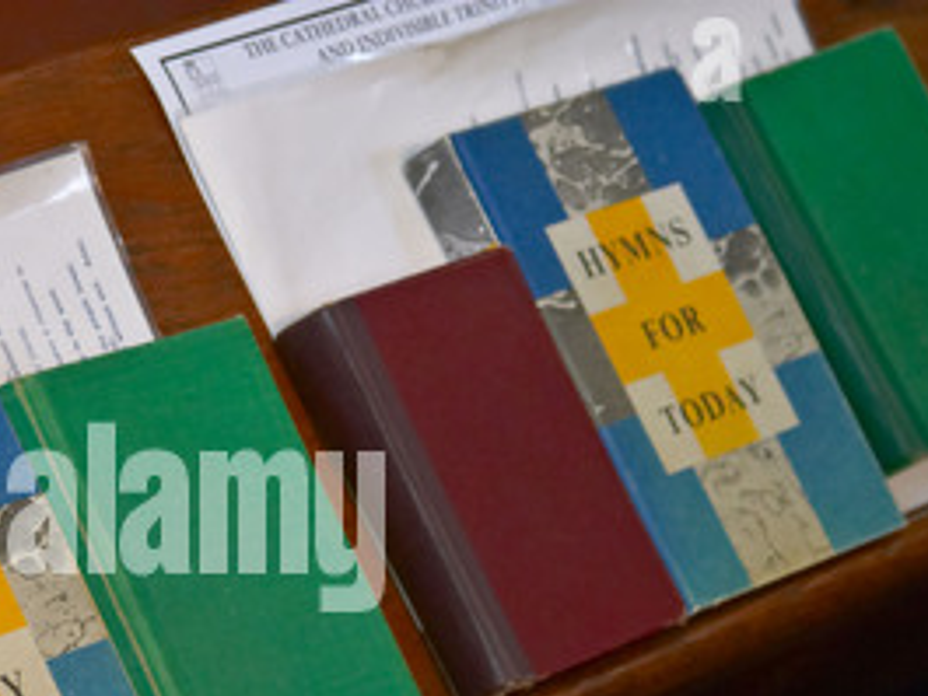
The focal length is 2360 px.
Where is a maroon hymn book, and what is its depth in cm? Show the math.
Pixel: (485, 473)
Opposite edges: (383, 288), (586, 659)
Apparent size = √((586 − 383)² + (659 − 288)²) = 423 px
Physical size ≈ 14.5 cm
Depth = focal length × physical size / apparent size = 2360 × 14.5 / 423 = 80.9 cm
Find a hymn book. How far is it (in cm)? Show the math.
Pixel: (667, 330)
Opposite edges: (527, 113), (821, 561)
Apparent size = √((821 − 527)² + (561 − 113)²) = 536 px
Physical size ≈ 19.2 cm
Depth = focal length × physical size / apparent size = 2360 × 19.2 / 536 = 84.5 cm
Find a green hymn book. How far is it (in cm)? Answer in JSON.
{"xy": [218, 564], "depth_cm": 78.0}
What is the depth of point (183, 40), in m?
0.858
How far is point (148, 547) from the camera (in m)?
0.775
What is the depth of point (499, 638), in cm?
80.0
